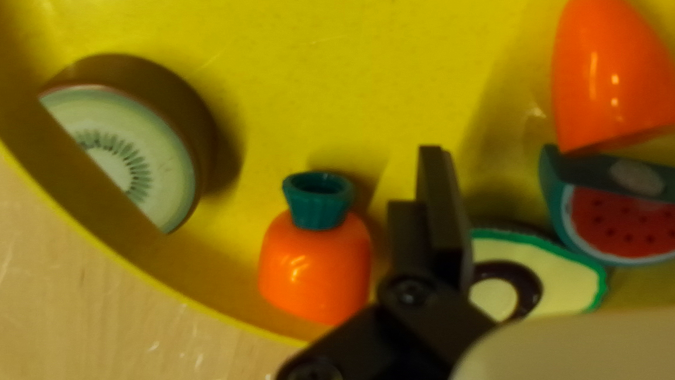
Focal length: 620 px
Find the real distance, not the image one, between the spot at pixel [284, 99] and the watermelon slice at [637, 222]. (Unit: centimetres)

10.5 cm

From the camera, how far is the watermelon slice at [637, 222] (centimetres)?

16.9 cm

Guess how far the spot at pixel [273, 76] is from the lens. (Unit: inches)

6.9 in

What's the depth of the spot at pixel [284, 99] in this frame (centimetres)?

17.8 cm

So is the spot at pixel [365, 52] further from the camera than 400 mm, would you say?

No

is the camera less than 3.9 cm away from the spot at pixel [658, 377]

No

